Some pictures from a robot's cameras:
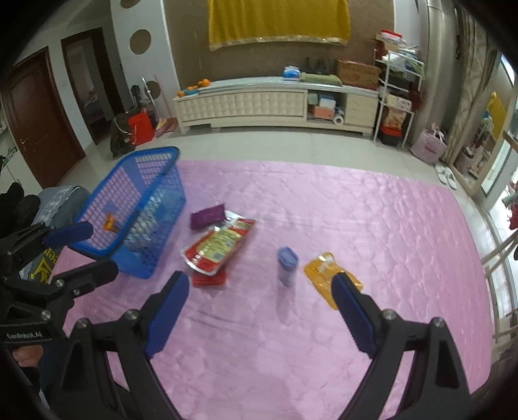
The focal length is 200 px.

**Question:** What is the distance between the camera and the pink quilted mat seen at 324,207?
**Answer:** Depth: 37.9 cm.

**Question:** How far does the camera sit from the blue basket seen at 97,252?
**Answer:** It's roughly 19.7 cm from the lens.

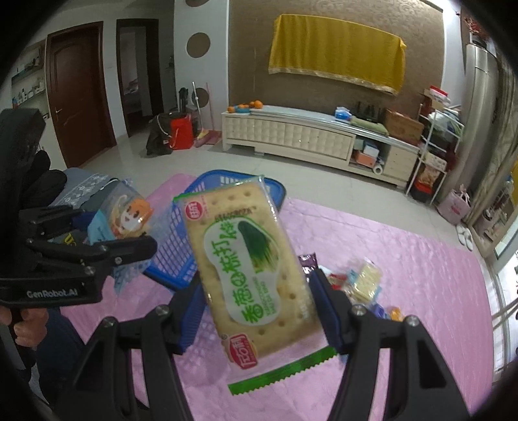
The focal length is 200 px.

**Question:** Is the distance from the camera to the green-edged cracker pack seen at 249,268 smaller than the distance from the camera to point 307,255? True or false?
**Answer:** True

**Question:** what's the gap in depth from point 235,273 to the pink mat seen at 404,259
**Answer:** 27.8 cm.

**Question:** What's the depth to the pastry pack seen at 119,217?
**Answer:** Roughly 12.6 cm.

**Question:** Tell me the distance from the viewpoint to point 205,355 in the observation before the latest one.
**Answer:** Looks like 22.3 cm.

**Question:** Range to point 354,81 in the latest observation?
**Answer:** About 117.1 cm from the camera.

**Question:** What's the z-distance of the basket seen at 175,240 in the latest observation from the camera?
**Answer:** Roughly 33.9 cm.

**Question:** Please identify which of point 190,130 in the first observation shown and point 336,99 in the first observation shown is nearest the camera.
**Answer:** That would be point 336,99 in the first observation shown.

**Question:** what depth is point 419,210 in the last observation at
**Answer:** 120.1 cm.

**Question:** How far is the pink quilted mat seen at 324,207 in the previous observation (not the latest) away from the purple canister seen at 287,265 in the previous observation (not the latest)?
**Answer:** Straight line: 19.3 cm.

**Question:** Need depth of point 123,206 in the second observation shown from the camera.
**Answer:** Its depth is about 13.1 cm.

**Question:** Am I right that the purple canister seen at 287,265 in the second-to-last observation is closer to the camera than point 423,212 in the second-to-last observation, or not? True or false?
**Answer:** True

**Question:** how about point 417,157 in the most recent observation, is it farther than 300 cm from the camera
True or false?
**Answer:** False

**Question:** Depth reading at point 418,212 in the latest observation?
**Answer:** Looks like 118.5 cm.

